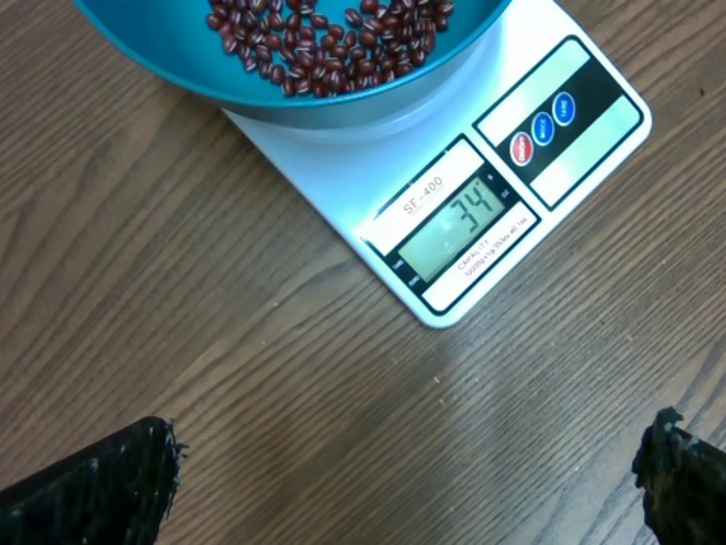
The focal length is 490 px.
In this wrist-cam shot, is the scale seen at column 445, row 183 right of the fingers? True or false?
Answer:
True.
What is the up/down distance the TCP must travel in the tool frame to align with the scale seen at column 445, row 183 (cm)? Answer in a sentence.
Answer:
In end-effector coordinates, the vertical delta from the gripper's pointing axis to the scale seen at column 445, row 183 is 1 centimetre up.
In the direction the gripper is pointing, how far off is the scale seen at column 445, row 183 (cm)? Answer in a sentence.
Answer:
The gripper's remaining advance to be level with the scale seen at column 445, row 183 is 15 centimetres.
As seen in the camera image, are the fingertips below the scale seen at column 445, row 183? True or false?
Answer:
True.
